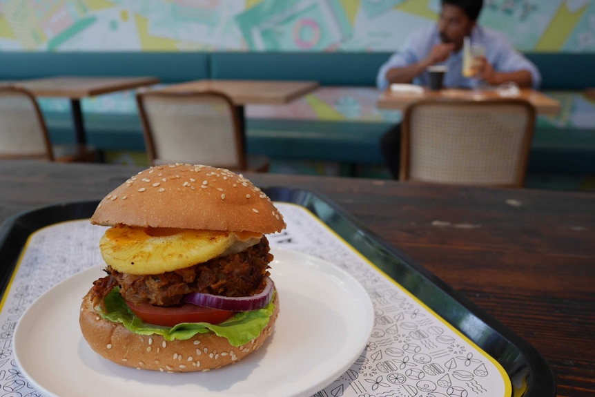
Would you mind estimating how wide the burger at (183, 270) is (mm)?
120 millimeters
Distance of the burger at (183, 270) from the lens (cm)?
43.2 centimeters
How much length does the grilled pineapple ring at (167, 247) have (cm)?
9.2 centimeters
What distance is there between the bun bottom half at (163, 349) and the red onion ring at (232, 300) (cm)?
5.0 centimeters
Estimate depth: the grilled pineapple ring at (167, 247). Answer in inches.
16.7 inches
